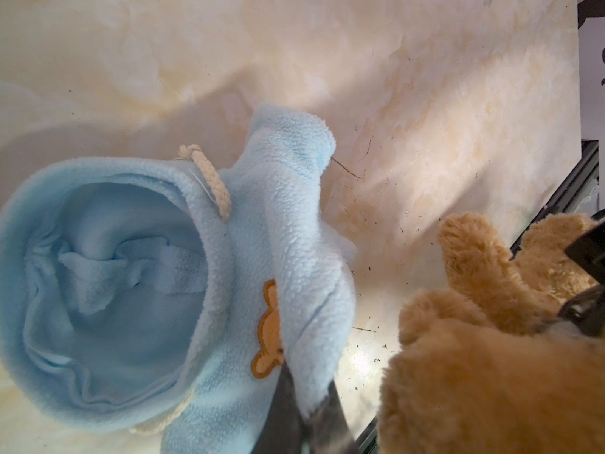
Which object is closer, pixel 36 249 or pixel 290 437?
pixel 290 437

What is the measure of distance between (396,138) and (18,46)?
0.787ft

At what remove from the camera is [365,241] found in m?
0.223

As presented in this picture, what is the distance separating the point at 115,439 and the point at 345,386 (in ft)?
0.560

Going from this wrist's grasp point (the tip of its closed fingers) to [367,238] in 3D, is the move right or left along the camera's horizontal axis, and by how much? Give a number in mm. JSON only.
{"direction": "right", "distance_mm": 58}

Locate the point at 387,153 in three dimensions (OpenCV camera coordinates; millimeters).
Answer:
(75, -61, 222)

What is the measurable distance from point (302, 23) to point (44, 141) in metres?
0.159

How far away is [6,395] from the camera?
0.400ft

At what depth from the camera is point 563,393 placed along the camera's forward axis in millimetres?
76

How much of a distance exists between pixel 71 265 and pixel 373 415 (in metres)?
0.277

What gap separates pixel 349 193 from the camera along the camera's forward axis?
0.678ft

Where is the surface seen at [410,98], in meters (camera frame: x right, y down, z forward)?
(0.098, -0.110, 0.227)

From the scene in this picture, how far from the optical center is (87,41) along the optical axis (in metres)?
0.117

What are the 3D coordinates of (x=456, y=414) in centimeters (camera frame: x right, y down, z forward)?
(4.8, 5.5, 8.2)

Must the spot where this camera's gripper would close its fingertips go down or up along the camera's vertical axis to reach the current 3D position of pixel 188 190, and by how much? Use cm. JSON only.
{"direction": "up", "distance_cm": 6.1}

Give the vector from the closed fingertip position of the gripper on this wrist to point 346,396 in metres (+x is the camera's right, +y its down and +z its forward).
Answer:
(0.041, 0.096, 0.140)

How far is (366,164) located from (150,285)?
17.3 centimetres

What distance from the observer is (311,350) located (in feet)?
0.239

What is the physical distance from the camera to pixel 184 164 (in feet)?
0.344

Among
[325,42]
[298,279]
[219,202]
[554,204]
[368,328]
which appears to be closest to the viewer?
[298,279]

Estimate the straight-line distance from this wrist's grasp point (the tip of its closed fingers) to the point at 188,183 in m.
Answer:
0.077

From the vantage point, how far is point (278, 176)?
10.0 cm

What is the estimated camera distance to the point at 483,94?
11.19 inches

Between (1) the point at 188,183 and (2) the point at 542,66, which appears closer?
(1) the point at 188,183

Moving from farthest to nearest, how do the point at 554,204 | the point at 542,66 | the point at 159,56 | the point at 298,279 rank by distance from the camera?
1. the point at 554,204
2. the point at 542,66
3. the point at 159,56
4. the point at 298,279

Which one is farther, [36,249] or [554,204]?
[554,204]

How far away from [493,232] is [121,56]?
0.245 meters
